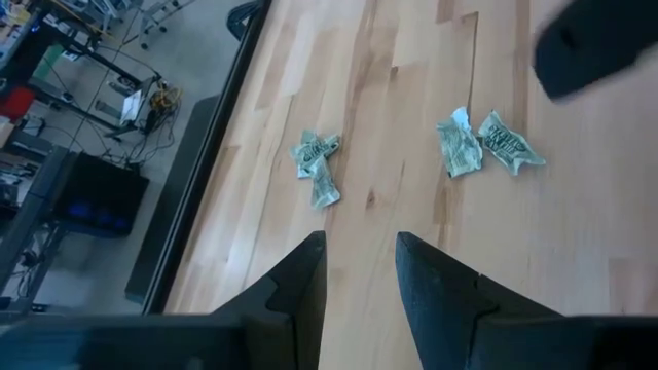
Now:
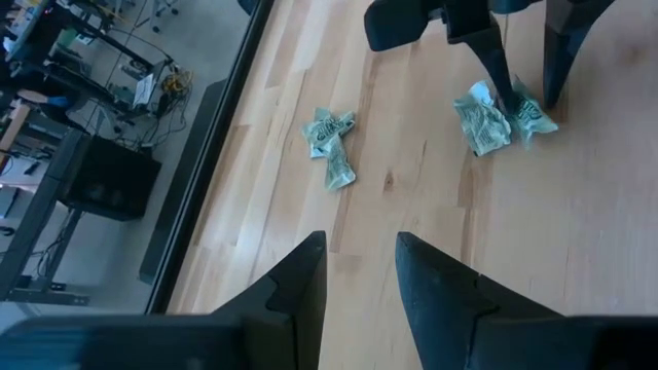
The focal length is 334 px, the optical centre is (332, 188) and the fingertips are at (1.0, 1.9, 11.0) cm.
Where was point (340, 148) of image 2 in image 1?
[325, 169]
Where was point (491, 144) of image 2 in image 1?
[464, 166]
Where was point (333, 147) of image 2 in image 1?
[319, 168]
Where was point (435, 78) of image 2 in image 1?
[412, 104]
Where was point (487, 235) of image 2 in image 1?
[459, 249]
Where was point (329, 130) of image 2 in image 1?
[315, 151]
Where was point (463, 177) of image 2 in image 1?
[437, 196]
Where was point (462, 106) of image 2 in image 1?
[443, 128]
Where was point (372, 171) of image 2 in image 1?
[355, 190]
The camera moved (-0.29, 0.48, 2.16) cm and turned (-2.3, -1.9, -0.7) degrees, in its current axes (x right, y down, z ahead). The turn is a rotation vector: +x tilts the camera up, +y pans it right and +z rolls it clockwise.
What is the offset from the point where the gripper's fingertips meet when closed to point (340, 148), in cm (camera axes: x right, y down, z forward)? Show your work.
Match in image 1: (325, 169)
Lens distortion: small
Without the rotation = (325, 169) rotated by (2.3, 1.9, 0.7) degrees = (336, 155)
Disparity in y = 155 − 148 = 7 px, too small to triangulate
Depth ≈ 32.3 cm
Right of the camera = (x − centre x) × depth ÷ focal length = (340 − 332) × 32.3 ÷ 334 = 0.8 cm
Down from the camera = (y − centre y) × depth ÷ focal length = (148 − 188) × 32.3 ÷ 334 = -3.9 cm
From the fingertips = (right, down, depth) − fingertips = (0.8, -3.9, 32.3) − (1.0, 1.9, 11.0) = (-0.2, -5.8, 21.3) cm
Would closing now pinch that exact spot? no
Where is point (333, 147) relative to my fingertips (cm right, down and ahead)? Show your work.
Match in image 1: (319, 168)
Lens distortion: small
Without the rotation = (319, 168) rotated by (2.3, 1.9, 0.7) degrees = (330, 154)
Disparity in y = 154 − 147 = 7 px, too small to triangulate
Depth ≈ 32.4 cm
Right of the camera = (x − centre x) × depth ÷ focal length = (333 − 332) × 32.4 ÷ 334 = 0.1 cm
Down from the camera = (y − centre y) × depth ÷ focal length = (147 − 188) × 32.4 ÷ 334 = -4.0 cm
From the fingertips = (right, down, depth) − fingertips = (0.1, -4.0, 32.4) − (1.0, 1.9, 11.0) = (-0.9, -5.9, 21.4) cm
Would closing now pinch that exact spot? no
